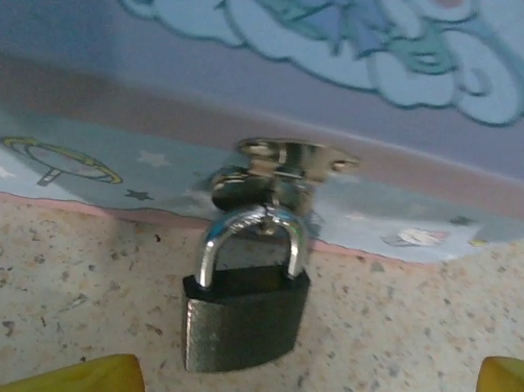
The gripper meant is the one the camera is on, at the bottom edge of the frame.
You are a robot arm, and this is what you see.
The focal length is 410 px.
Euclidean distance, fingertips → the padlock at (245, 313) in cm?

2 centimetres

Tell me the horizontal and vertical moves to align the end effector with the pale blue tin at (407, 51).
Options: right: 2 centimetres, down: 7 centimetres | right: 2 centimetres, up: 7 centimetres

right: 2 centimetres, up: 7 centimetres

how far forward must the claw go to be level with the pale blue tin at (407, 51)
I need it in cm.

1 centimetre

